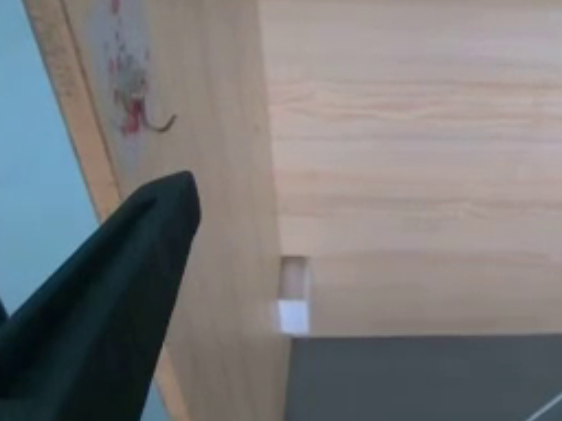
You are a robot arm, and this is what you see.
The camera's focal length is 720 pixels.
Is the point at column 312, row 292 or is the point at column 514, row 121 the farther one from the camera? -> The point at column 312, row 292
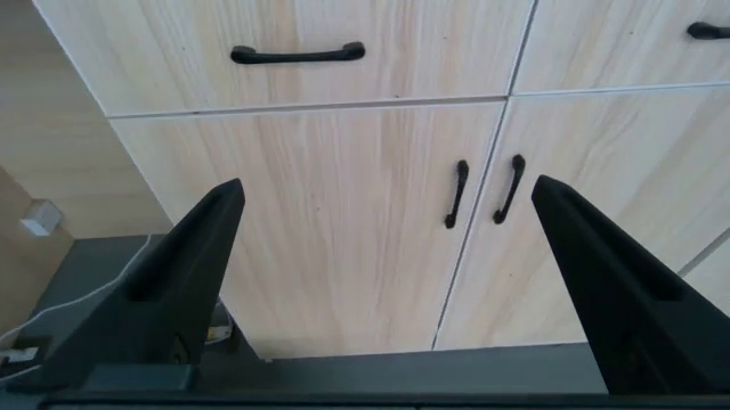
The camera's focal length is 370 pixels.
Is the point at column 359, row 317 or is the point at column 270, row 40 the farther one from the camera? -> The point at column 359, row 317
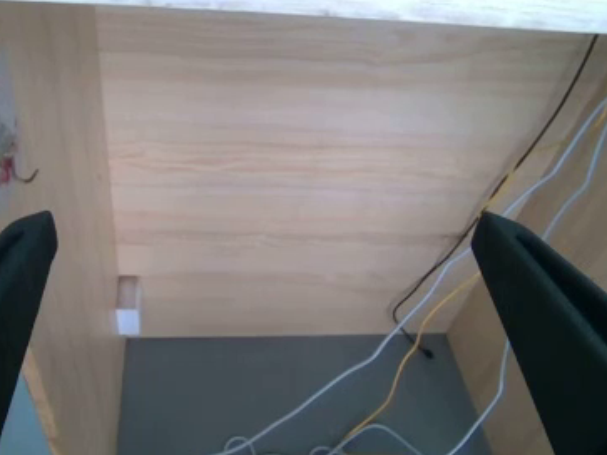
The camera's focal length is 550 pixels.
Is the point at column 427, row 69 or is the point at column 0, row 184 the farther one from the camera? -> The point at column 427, row 69
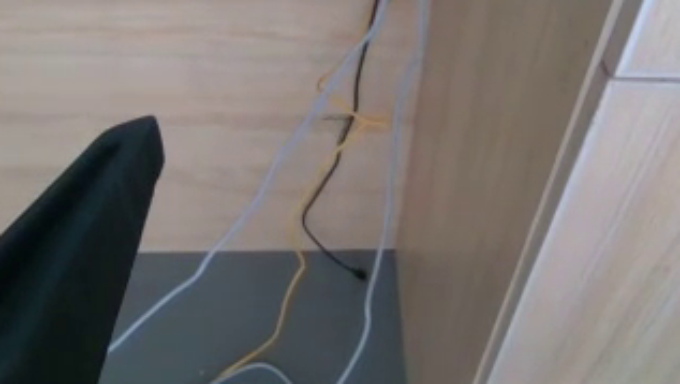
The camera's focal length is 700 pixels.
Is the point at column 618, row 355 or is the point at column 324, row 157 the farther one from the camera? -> The point at column 324, row 157
